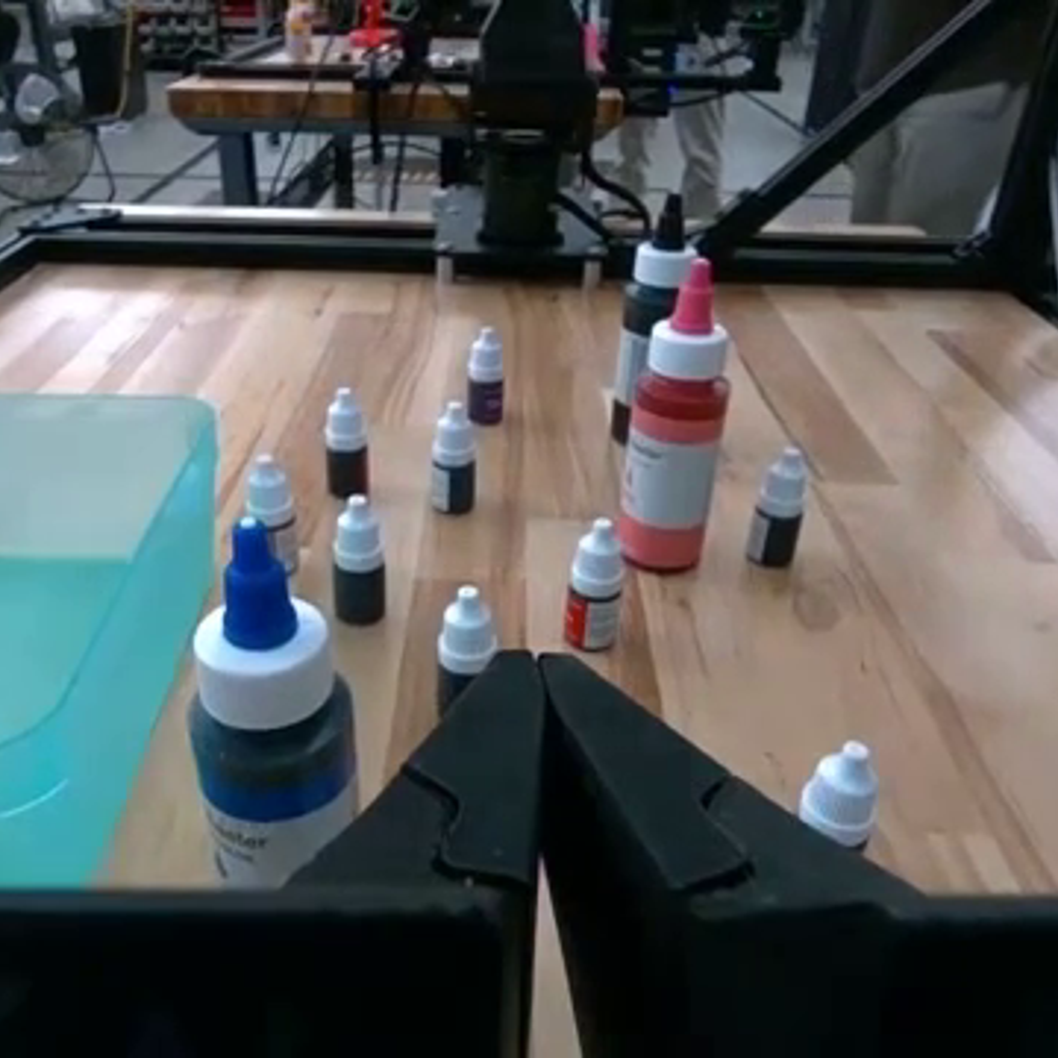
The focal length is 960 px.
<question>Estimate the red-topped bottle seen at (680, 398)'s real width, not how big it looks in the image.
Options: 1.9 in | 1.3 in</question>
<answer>1.3 in</answer>
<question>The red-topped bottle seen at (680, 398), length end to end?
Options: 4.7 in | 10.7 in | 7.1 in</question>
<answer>4.7 in</answer>
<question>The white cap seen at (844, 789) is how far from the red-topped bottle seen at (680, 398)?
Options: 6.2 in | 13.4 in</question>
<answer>6.2 in</answer>
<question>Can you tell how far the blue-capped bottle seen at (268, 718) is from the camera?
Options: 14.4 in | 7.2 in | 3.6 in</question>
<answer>7.2 in</answer>
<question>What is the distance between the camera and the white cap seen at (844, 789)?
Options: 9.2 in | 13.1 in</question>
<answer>9.2 in</answer>
